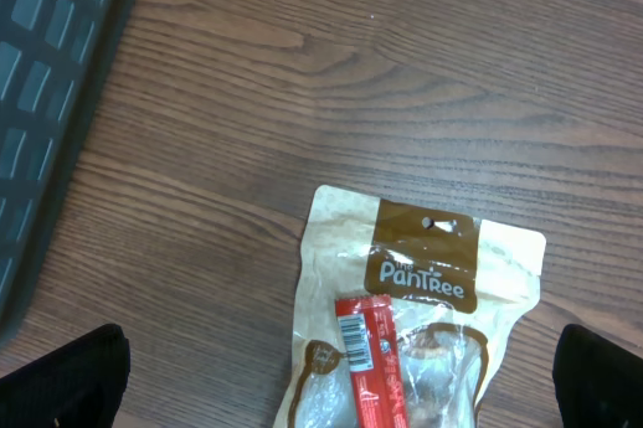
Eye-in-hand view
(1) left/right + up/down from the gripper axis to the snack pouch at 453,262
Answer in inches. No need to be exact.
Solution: Go 3 inches to the right and 3 inches down.
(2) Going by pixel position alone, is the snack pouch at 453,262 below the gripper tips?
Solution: No.
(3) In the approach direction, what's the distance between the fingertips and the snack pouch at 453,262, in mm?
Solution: Looks like 145 millimetres.
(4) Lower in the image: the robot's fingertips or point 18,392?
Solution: In the image, point 18,392 appears lower than the robot's fingertips.
